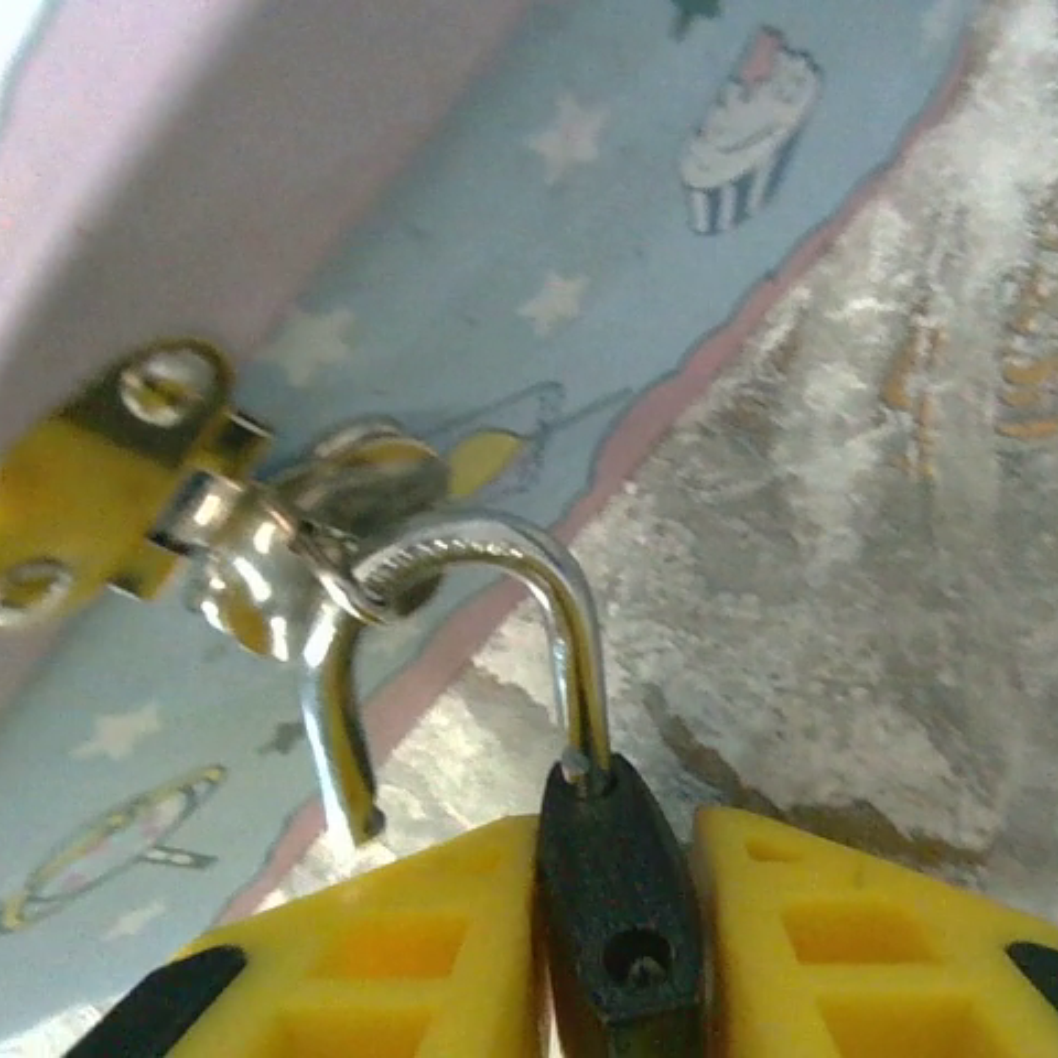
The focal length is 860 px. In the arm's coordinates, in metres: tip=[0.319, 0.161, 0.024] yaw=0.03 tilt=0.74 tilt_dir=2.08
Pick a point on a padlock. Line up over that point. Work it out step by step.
Padlock: at (613, 944)
Going straight down, the gripper lands at: (627, 855)
Error right in the picture: about 0.008 m
Error up in the picture: about -0.002 m
Picture right, in the arm's axes = (cos(yaw), sin(yaw)) = (cos(0.03), sin(0.03)) = (1.000, 0.030)
Picture up, in the arm's axes = (-sin(yaw), cos(yaw)) = (-0.030, 1.000)
Move = error right * picture right + error up * picture up = 0.008 * (1.000, 0.030) + (-0.002) * (-0.030, 1.000) = (0.008, -0.002) m
Goal = tip + move = (0.319, 0.161) + (0.008, -0.002) = (0.327, 0.159) m
Distance to move = sqrt(0.008^2 + (-0.002)^2) = 0.008 m
Lined up before moving (within 0.02 m)? 0.008 < 0.02, so yes
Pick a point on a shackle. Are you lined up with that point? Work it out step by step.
Shackle: at (538, 560)
Going straight down, the gripper lands at: (627, 855)
Error right in the picture: about 0.002 m
Error up in the picture: about 0.029 m
Picture right, in the arm's axes = (cos(yaw), sin(yaw)) = (cos(0.03), sin(0.03)) = (1.000, 0.030)
Picture up, in the arm's axes = (-sin(yaw), cos(yaw)) = (-0.030, 1.000)
Move = error right * picture right + error up * picture up = 0.002 * (1.000, 0.030) + 0.029 * (-0.030, 1.000) = (0.001, 0.029) m
Goal = tip + move = (0.319, 0.161) + (0.001, 0.029) = (0.320, 0.190) m
Distance to move = sqrt(0.001^2 + 0.029^2) = 0.029 m
Lined up (within 0.02 m)? 0.029 >= 0.02, so no
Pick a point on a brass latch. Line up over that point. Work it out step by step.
Brass latch: at (65, 497)
Going straight down, the gripper lands at: (627, 855)
Error right in the picture: about -0.016 m
Error up in the picture: about 0.030 m
Picture right, in the arm's axes = (cos(yaw), sin(yaw)) = (cos(0.03), sin(0.03)) = (1.000, 0.030)
Picture up, in the arm's axes = (-sin(yaw), cos(yaw)) = (-0.030, 1.000)
Move = error right * picture right + error up * picture up = -0.016 * (1.000, 0.030) + 0.030 * (-0.030, 1.000) = (-0.017, 0.030) m
Goal = tip + move = (0.319, 0.161) + (-0.017, 0.030) = (0.302, 0.191) m
Distance to move = sqrt((-0.017)^2 + 0.030^2) = 0.034 m
Lined up before moving (within 0.02 m)? 0.034 >= 0.02, so no
